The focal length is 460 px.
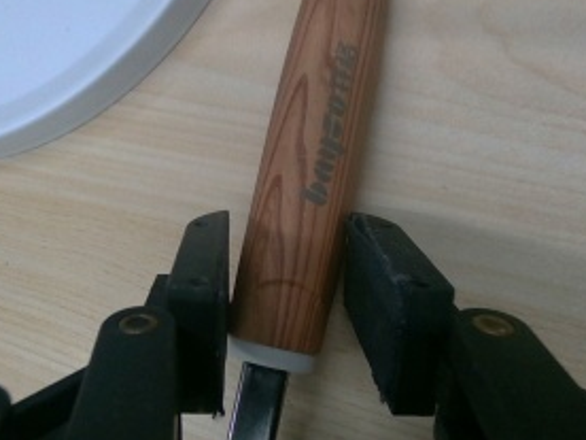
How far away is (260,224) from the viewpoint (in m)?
0.091

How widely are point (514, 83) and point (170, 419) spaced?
0.109m

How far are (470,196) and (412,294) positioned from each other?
0.052 meters

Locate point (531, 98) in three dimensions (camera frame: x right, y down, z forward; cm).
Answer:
(5.6, -2.9, 11.5)

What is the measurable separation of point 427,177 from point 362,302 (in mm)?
45

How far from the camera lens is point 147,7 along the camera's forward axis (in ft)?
0.436

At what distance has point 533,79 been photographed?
116 millimetres

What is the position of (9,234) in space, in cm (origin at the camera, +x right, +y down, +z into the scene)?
(-9.6, 0.5, 14.6)

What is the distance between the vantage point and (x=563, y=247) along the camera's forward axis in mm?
108

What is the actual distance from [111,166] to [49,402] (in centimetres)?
9.3

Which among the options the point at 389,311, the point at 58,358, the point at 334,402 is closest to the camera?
the point at 389,311

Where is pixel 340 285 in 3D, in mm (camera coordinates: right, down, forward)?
(10, 15, 103)

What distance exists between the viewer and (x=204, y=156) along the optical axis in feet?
0.437

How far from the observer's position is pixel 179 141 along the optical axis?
136 mm

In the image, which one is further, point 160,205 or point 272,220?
point 160,205

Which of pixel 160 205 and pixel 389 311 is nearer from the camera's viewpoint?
pixel 389 311

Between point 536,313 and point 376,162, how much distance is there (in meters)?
0.050

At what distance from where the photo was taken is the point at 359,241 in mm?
89

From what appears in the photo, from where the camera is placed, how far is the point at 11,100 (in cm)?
14.1

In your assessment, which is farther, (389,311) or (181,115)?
(181,115)

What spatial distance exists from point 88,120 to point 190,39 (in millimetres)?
42

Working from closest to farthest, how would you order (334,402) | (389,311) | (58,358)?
(389,311) → (334,402) → (58,358)

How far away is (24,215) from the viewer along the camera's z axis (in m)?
0.146
